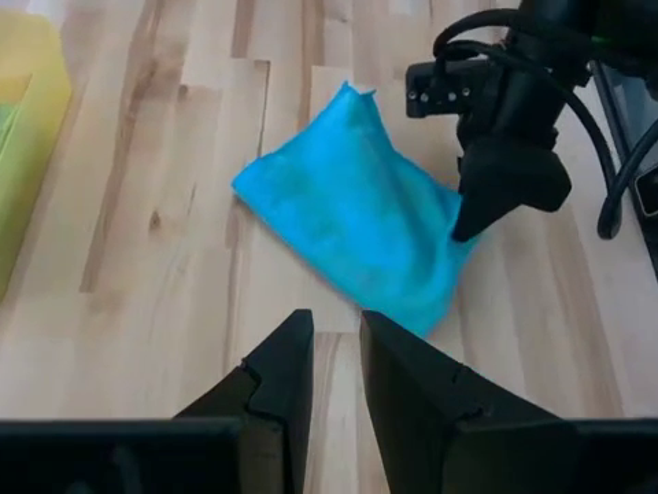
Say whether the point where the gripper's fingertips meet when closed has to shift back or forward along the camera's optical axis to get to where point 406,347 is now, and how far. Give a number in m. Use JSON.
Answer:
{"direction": "back", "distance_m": 0.026}

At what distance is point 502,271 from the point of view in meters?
0.396

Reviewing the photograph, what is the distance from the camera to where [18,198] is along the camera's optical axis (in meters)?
0.332

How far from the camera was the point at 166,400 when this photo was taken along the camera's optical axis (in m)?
0.312

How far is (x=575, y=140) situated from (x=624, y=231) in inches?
4.16

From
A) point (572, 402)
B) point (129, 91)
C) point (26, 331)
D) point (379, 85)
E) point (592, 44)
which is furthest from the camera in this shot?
point (379, 85)

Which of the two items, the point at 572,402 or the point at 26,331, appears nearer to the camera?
the point at 26,331

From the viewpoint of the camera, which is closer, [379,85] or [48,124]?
[48,124]

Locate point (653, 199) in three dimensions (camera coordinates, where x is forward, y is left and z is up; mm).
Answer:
(423, -294, 43)

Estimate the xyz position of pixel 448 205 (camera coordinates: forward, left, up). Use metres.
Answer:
(0.402, -0.105, 0.037)

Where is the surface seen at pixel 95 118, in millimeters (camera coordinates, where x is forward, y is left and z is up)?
(403, 221, 121)

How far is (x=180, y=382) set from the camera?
318mm

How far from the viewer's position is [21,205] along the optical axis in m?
0.338

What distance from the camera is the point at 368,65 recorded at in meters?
0.481

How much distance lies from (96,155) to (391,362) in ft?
1.289

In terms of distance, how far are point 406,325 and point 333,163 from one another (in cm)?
15.1

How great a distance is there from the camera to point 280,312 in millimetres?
352

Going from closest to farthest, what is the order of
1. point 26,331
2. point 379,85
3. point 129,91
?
point 26,331 → point 129,91 → point 379,85

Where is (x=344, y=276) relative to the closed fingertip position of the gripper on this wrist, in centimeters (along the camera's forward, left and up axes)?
(25.1, -1.0, -0.4)

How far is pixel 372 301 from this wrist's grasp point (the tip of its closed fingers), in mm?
250

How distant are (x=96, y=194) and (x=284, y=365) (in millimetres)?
361

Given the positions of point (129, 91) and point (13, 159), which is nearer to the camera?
point (13, 159)

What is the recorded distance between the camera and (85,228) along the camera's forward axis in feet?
1.169

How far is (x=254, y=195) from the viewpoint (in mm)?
374

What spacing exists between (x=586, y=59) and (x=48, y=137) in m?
0.412

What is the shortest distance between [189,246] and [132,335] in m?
0.084

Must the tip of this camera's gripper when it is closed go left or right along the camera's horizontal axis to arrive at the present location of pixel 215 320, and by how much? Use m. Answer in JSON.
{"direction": "left", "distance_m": 0.091}
